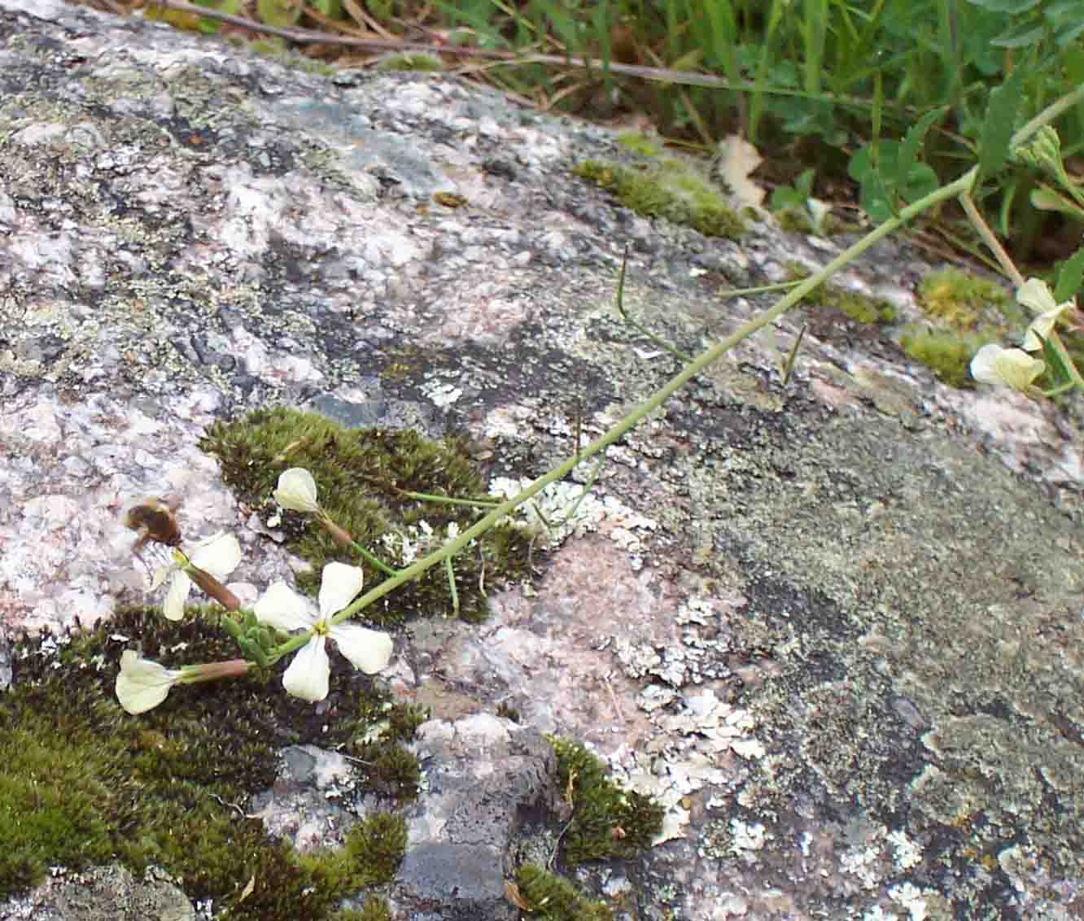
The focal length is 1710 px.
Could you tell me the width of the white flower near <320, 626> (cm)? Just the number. 2.7
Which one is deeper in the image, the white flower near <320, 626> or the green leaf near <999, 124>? green leaf
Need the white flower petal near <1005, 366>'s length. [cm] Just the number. 1.8
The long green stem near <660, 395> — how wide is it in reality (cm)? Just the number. 0.3
